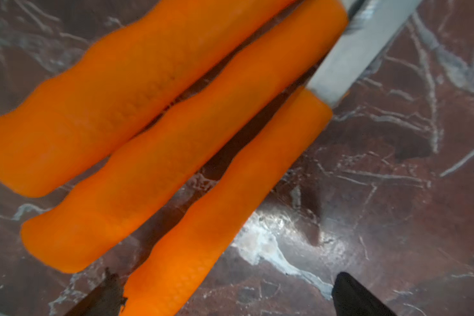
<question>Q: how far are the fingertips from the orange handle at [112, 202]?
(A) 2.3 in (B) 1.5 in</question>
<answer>(A)</answer>
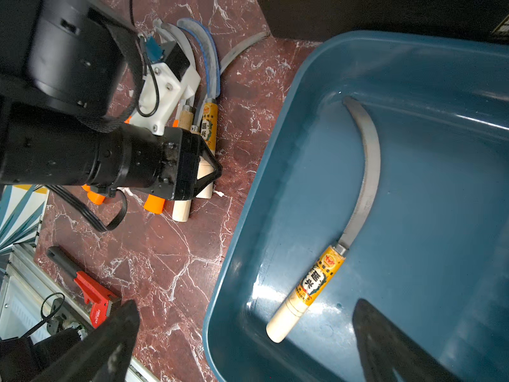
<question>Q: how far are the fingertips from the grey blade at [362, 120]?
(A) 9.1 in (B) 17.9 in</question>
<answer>(A)</answer>
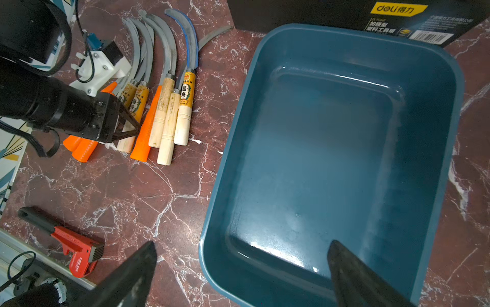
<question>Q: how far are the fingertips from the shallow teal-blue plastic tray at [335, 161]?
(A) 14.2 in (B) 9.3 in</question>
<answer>(B)</answer>
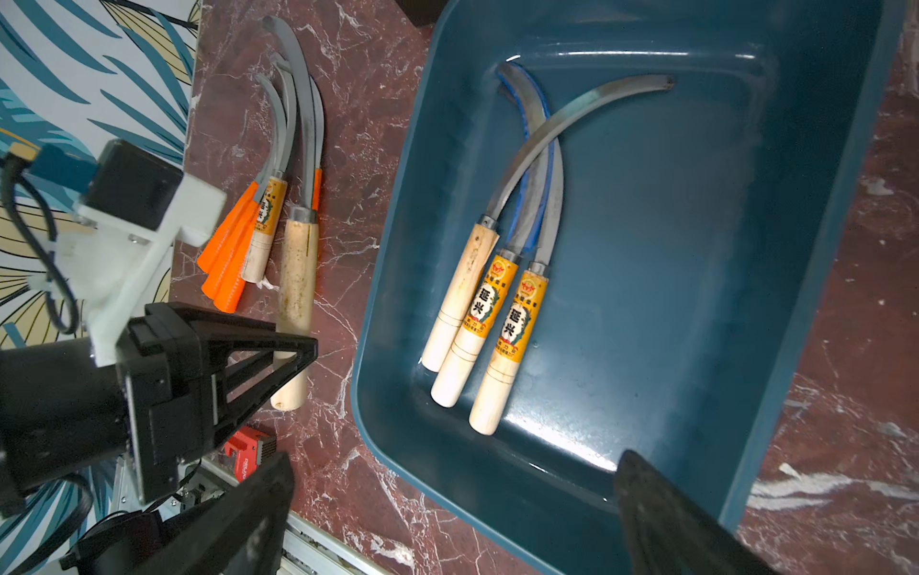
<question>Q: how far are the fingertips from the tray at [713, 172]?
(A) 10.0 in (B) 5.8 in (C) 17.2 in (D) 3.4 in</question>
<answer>(A)</answer>
